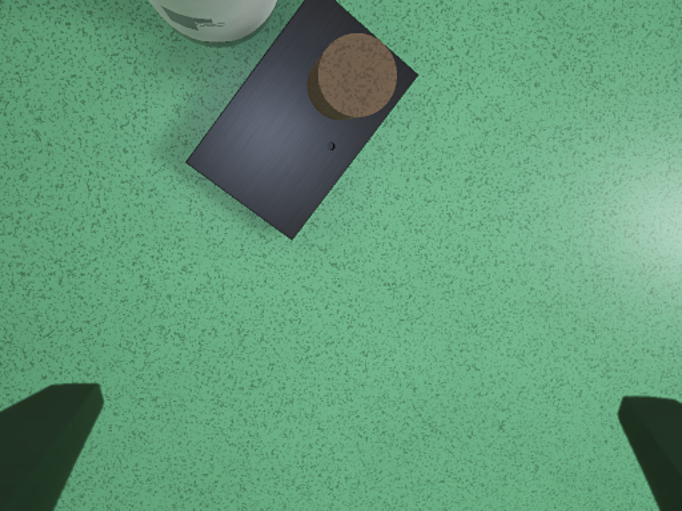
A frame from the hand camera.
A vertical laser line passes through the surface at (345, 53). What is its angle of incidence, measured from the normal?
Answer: 0°
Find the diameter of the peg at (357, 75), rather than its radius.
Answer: 0.03m
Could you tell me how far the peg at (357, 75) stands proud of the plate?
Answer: 0.05m
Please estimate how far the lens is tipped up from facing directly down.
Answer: 15°
